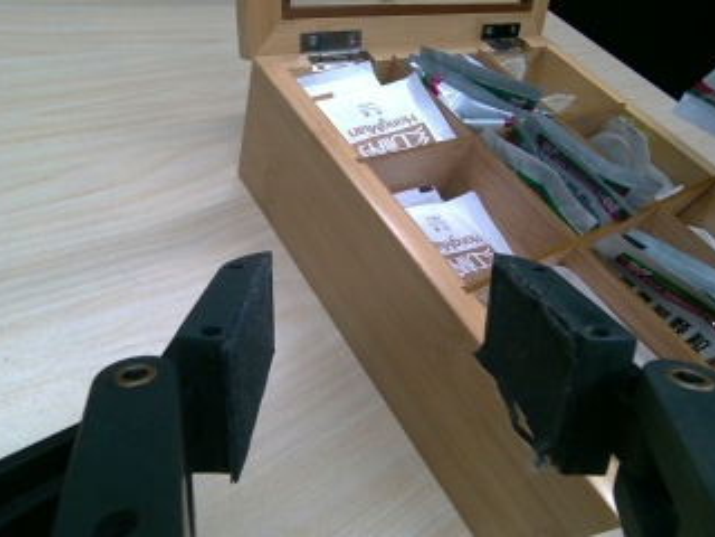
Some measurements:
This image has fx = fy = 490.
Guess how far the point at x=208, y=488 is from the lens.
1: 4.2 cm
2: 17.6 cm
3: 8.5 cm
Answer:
2
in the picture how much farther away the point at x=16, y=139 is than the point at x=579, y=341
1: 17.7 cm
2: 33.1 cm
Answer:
1
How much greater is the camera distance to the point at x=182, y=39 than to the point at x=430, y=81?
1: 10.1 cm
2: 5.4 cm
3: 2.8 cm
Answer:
1
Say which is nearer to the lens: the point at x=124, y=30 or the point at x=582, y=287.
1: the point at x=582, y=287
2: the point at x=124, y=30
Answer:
1
